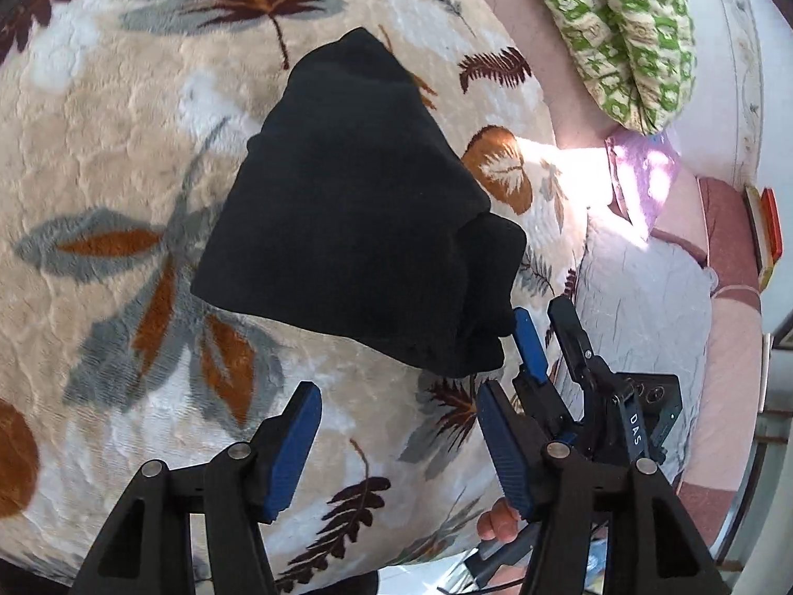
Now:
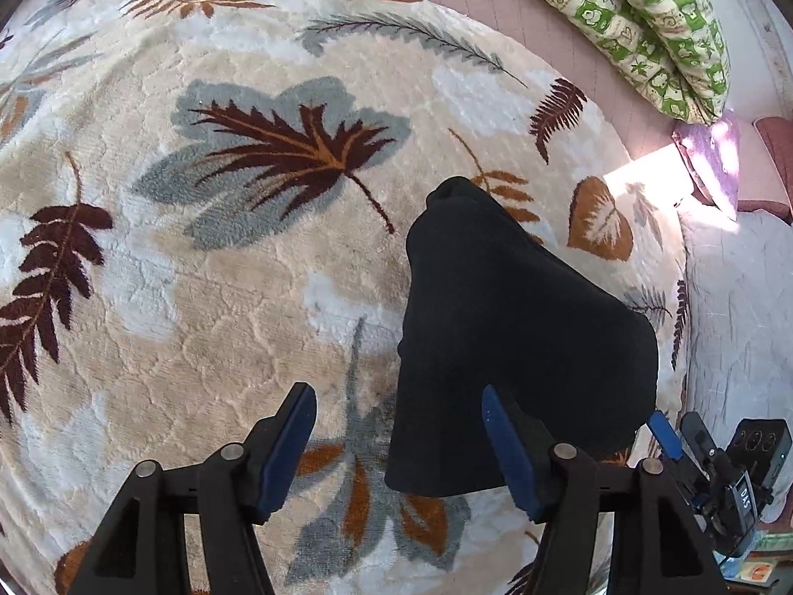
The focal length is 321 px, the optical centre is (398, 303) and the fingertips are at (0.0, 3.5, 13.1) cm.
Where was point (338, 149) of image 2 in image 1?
out of view
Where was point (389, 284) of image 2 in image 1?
[263, 103]
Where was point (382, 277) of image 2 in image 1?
[260, 96]
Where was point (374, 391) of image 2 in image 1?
[209, 189]
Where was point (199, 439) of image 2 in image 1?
[39, 191]
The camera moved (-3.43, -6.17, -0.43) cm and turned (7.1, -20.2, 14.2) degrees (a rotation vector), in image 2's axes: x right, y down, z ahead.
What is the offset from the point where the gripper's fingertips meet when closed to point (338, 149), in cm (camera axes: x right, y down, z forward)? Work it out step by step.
In image 1: out of view, so can't triangulate
Estimated depth ≈ 16.7 cm
Right of the camera ≈ -3.4 cm
Down from the camera ≈ -8.8 cm
Offset = (right, down, depth) − fingertips = (-3.4, -8.8, 16.7) − (0.0, 3.5, 13.1) = (-3.4, -12.3, 3.6) cm
Between the fingers? no
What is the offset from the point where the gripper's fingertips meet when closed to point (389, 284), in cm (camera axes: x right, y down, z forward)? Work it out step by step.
In image 1: (263, 103)
Lens distortion: too large to triangulate
Estimated depth ≈ 16.7 cm
Right of the camera = (x − centre x) × depth ÷ focal length = (389 − 398) × 16.7 ÷ 321 = -0.5 cm
Down from the camera = (y − centre y) × depth ÷ focal length = (284 − 303) × 16.7 ÷ 321 = -1.0 cm
Offset = (right, down, depth) − fingertips = (-0.5, -1.0, 16.7) − (0.0, 3.5, 13.1) = (-0.5, -4.5, 3.6) cm
Between the fingers? no
